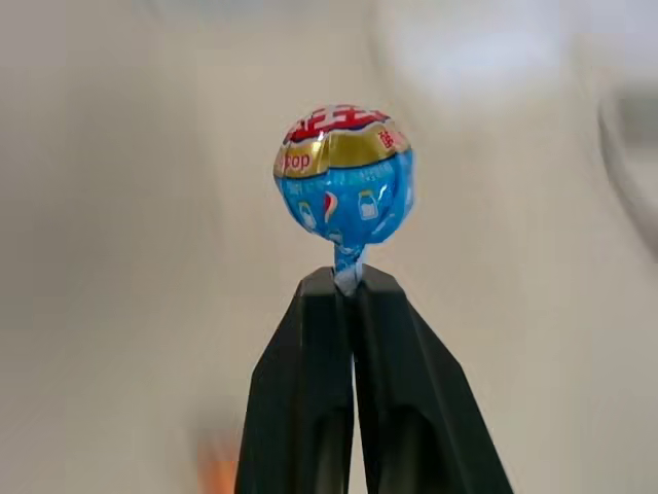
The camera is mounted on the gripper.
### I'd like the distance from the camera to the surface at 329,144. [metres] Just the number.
0.082

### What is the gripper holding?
a wrapped lollipop

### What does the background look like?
It is a blurry, plain beige surface.

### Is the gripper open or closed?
nearly closed, tips together

